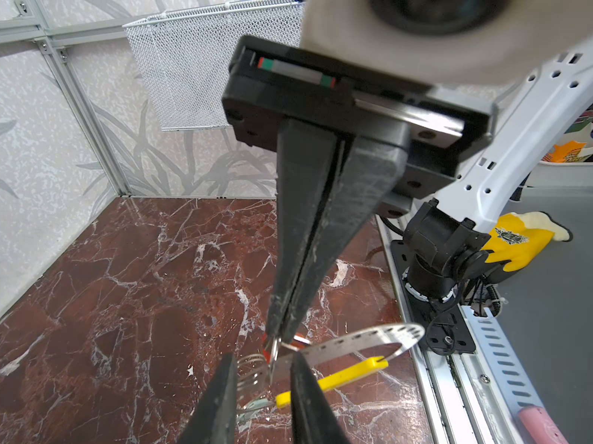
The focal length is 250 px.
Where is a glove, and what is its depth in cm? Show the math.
Pixel: (522, 234)
Opposite edges: (508, 213), (534, 257)
Size in the image = √((534 - 508)² + (257 - 213)²) = 51 px
True size ≈ 9.1 cm
Depth = focal length · true size / size in the image = 250 · 9.1 / 51 = 44.6 cm
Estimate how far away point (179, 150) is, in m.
0.702
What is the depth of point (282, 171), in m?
0.093
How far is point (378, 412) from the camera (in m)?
0.309
